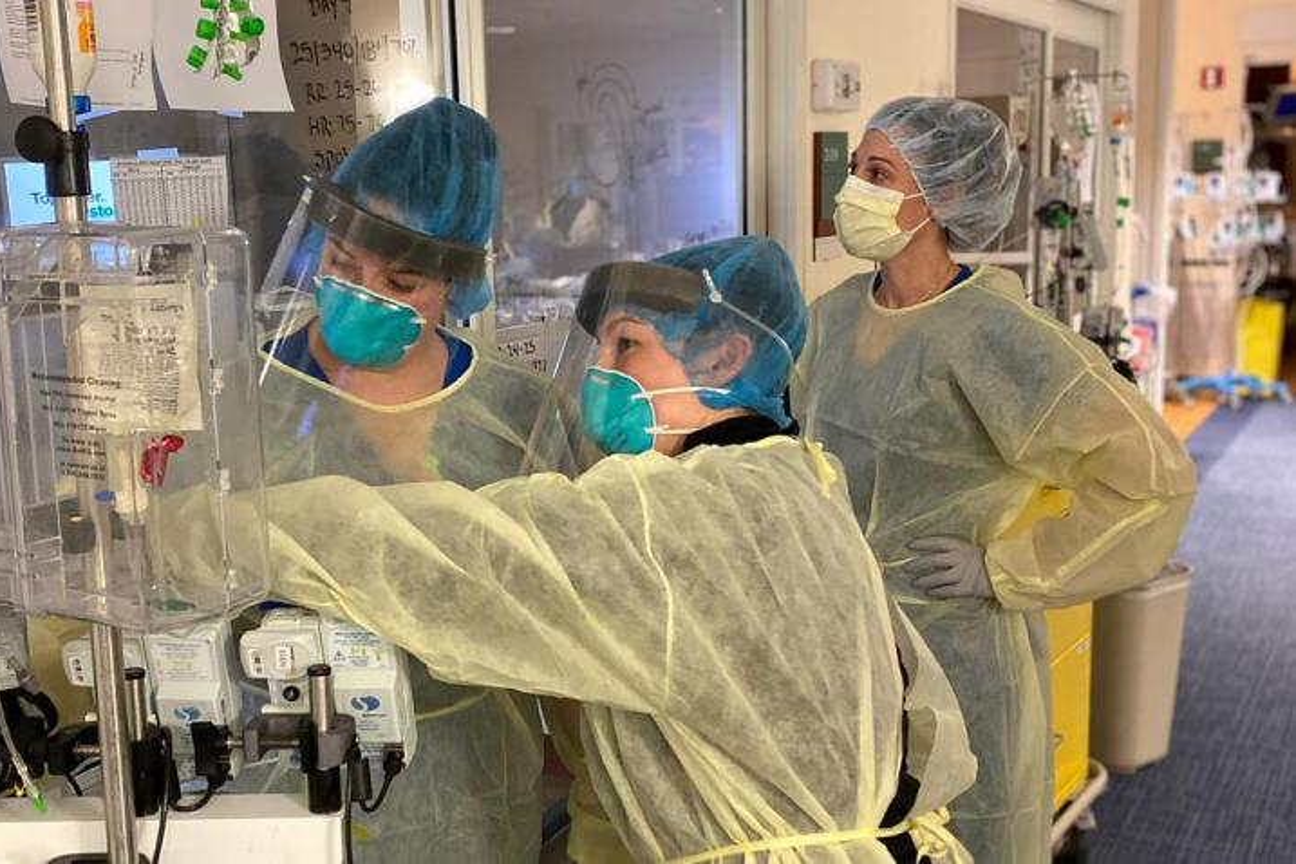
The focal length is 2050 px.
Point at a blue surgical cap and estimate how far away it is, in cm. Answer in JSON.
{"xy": [432, 181], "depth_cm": 242.7}
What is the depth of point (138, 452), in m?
1.958
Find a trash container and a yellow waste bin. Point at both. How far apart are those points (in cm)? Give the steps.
Trash container: at (1137, 669), depth ≈ 458.2 cm
Yellow waste bin: at (1070, 696), depth ≈ 426.1 cm
Gap across the image ≈ 23.5 cm
Depth gap = 458.2 − 426.1 = 32.1 cm
Total distance = √(gap across the image² + depth gap²) = √(23.5² + 32.1²) = 39.8 cm
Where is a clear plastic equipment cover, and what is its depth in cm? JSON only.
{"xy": [109, 418], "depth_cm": 192.9}
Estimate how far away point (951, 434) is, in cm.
323.8
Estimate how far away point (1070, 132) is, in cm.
558.5
